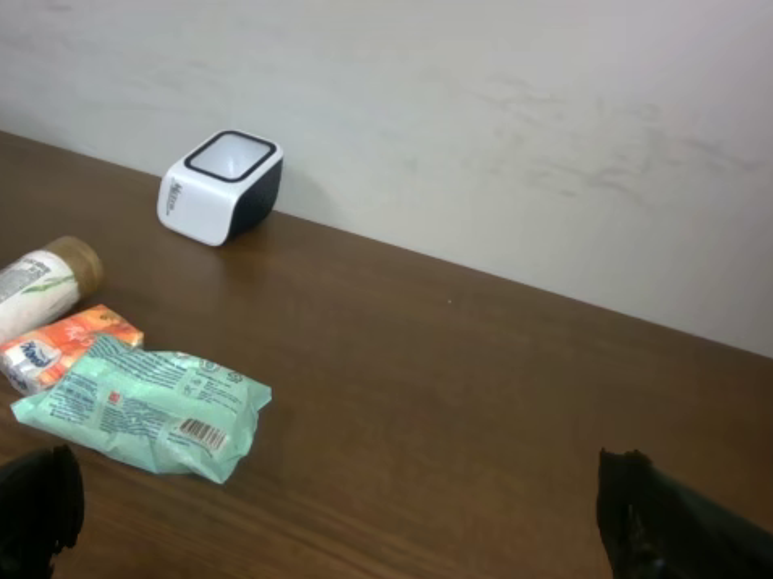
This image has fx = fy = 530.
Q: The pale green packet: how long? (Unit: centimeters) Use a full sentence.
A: The object referred to as the pale green packet is roughly 10.8 cm long.
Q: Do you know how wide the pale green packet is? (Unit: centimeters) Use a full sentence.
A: To fit around the pale green packet, the fingers should spread 6.4 cm.
